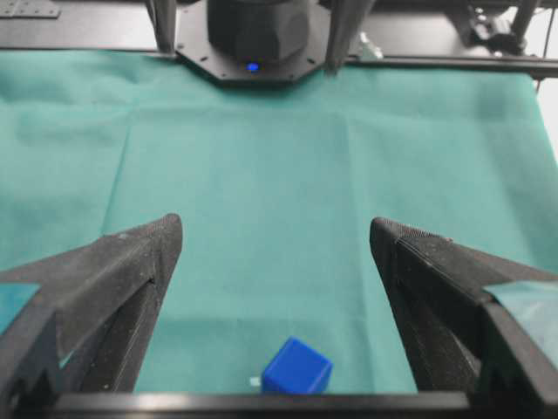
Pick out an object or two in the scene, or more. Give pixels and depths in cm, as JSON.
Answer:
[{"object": "black frame rail", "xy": [79, 26], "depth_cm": 72.9}]

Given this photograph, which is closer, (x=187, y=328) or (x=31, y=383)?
(x=31, y=383)

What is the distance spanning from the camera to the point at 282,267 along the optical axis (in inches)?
19.43

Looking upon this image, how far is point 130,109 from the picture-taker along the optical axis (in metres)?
0.62

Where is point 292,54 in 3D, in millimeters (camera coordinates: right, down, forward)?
(27, -180, 658)

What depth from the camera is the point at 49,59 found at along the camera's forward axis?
2.158ft

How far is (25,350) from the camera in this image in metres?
0.09

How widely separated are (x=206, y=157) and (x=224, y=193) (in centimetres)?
5.3

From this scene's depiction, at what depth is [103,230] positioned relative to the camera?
0.51 metres

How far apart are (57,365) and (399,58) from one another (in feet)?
2.16

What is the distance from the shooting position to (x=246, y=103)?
631mm

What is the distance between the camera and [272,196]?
1.789 feet

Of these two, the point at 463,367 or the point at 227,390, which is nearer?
the point at 463,367

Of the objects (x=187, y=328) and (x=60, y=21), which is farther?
(x=60, y=21)

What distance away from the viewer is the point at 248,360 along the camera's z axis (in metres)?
0.44

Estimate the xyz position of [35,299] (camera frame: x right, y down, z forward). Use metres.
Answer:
(-0.039, 0.016, 0.093)

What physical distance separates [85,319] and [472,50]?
723 mm

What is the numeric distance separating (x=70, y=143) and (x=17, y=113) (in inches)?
3.23
